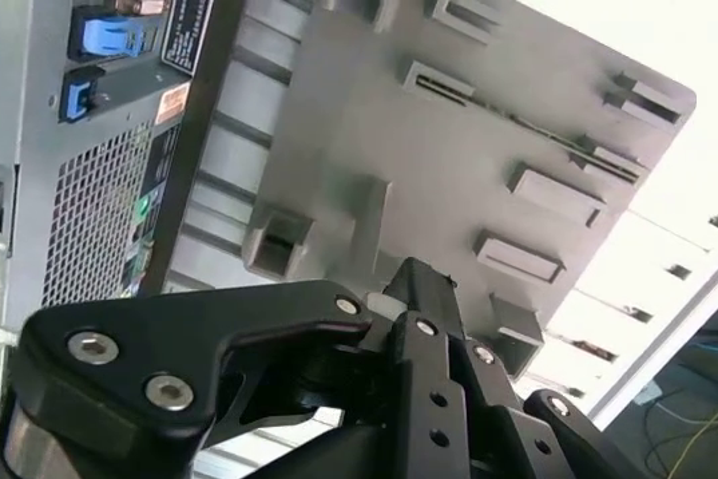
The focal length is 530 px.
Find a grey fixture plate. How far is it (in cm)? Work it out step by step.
Position in the image: (354, 133)
Edges: (283, 102), (625, 208)
Size in pixels = √((625 - 283)² + (208 - 102)²) = 358 px
True size ≈ 21.6 cm
Distance from the camera = focal length × true size / size in pixels = 530 × 21.6 / 358 = 32.0 cm
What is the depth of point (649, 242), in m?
0.35
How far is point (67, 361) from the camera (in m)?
0.07
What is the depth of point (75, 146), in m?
0.19
